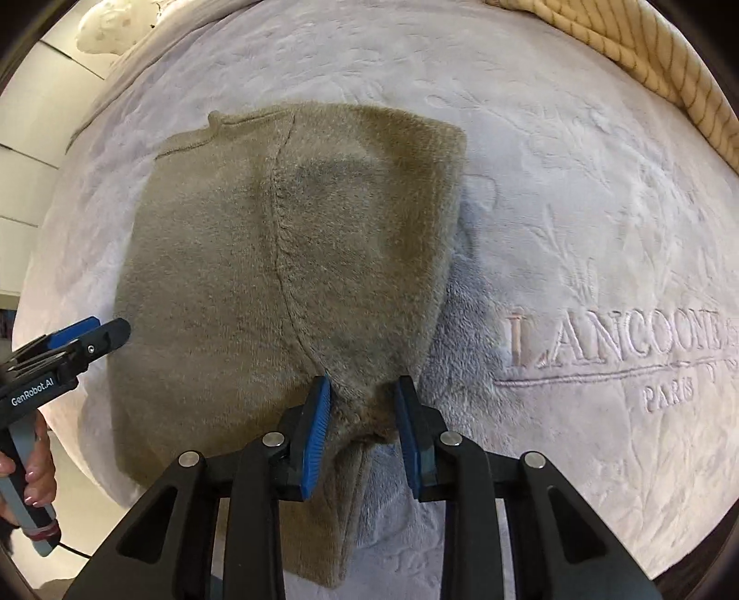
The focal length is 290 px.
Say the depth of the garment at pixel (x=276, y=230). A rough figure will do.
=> Roughly 132 mm.
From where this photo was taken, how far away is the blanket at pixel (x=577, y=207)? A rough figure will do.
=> Roughly 115 mm.
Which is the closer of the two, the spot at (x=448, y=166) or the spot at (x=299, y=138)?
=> The spot at (x=448, y=166).
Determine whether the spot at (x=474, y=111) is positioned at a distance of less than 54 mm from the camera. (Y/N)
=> N.
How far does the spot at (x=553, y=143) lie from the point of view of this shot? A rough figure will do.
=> Roughly 119 mm.
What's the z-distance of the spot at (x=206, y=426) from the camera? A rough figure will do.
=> Roughly 130 mm.
